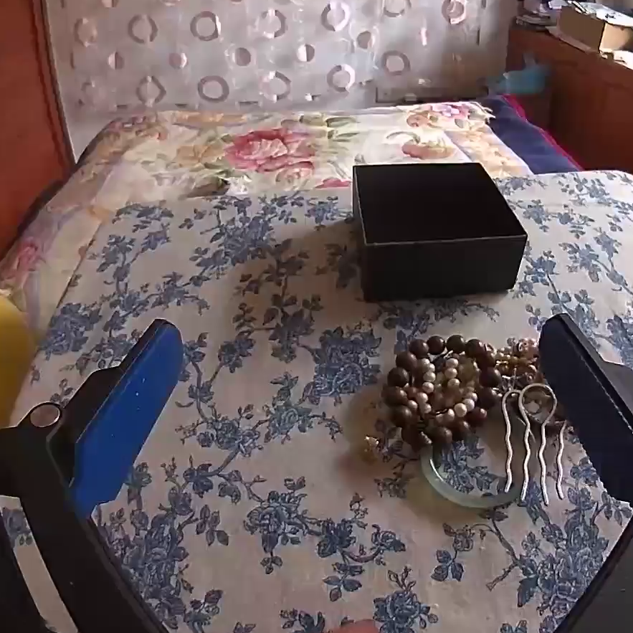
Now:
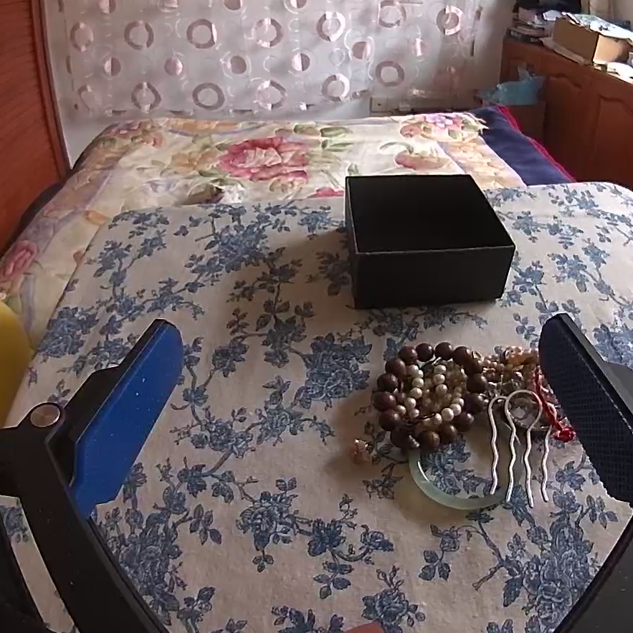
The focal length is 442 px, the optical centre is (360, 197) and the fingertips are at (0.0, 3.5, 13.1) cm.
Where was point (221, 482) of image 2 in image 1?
[228, 482]
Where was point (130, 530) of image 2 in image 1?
[135, 532]
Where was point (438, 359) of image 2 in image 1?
[450, 352]
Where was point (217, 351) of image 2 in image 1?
[223, 346]
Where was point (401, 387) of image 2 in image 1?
[412, 382]
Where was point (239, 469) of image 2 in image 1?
[246, 468]
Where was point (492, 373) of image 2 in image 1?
[505, 367]
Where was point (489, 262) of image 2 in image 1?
[501, 251]
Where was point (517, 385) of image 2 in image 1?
[531, 378]
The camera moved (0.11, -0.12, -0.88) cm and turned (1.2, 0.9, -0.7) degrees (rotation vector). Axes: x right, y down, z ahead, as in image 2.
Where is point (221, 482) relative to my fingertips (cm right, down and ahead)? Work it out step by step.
In image 1: (228, 482)
Lens distortion: too large to triangulate
Estimated depth: about 21.1 cm
Right of the camera: about -8.2 cm
Down from the camera: about 16.8 cm
Offset = (right, down, depth) - fingertips = (-8.2, 16.8, 21.1) - (0.0, 3.5, 13.1) = (-8.2, 13.3, 8.0) cm
Would the fingertips close on that exact spot? no
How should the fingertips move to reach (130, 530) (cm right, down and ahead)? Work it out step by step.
In image 1: (135, 532)
Lens distortion: too large to triangulate
Estimated depth: about 17.0 cm
Right of the camera: about -13.0 cm
Down from the camera: about 18.8 cm
Offset = (right, down, depth) - fingertips = (-13.0, 18.8, 17.0) - (0.0, 3.5, 13.1) = (-13.0, 15.3, 3.9) cm
Would the fingertips close on that exact spot? no
